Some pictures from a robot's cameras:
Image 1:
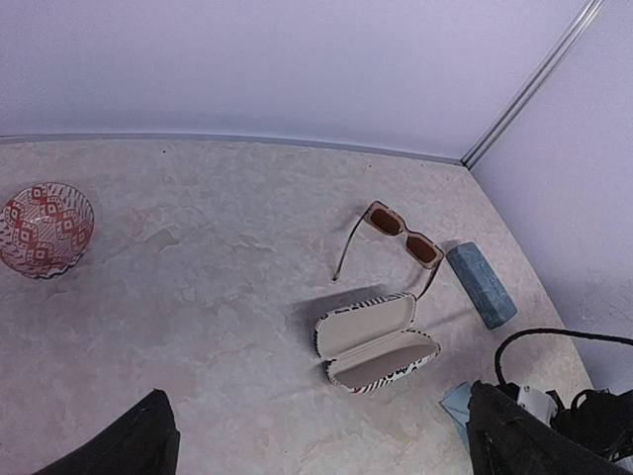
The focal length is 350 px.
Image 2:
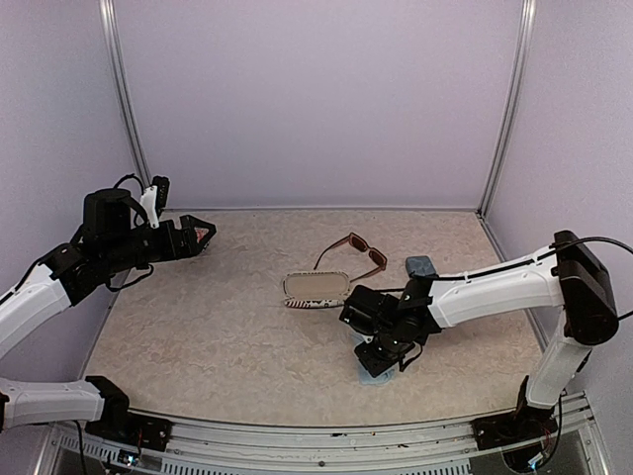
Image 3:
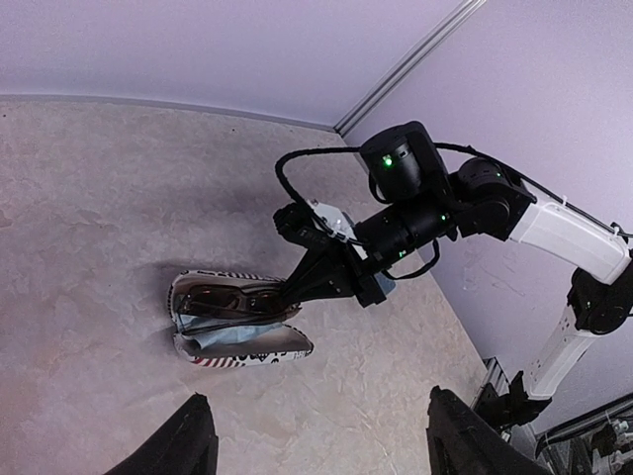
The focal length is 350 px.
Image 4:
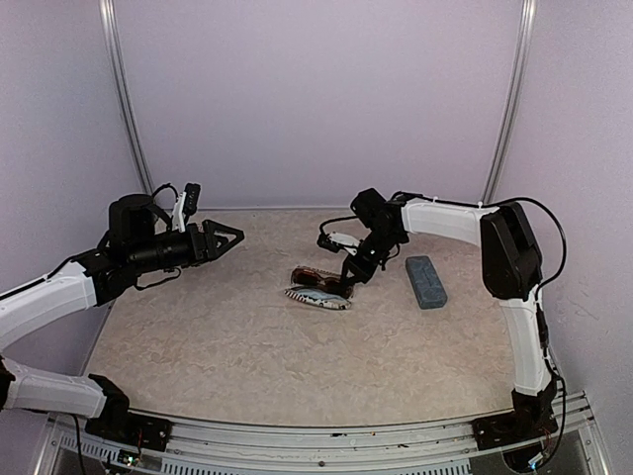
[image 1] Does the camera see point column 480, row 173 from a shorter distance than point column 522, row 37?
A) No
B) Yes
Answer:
A) No
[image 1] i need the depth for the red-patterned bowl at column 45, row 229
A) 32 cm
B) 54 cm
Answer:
A) 32 cm
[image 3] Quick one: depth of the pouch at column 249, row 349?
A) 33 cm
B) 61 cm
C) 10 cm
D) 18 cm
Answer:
A) 33 cm
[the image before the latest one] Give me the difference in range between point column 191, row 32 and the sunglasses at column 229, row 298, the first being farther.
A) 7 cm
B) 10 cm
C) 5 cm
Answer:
B) 10 cm
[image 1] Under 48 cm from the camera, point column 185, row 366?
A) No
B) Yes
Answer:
B) Yes
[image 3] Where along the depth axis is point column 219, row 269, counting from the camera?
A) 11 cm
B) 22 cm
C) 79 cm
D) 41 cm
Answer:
D) 41 cm
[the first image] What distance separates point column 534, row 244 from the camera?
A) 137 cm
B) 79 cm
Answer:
B) 79 cm
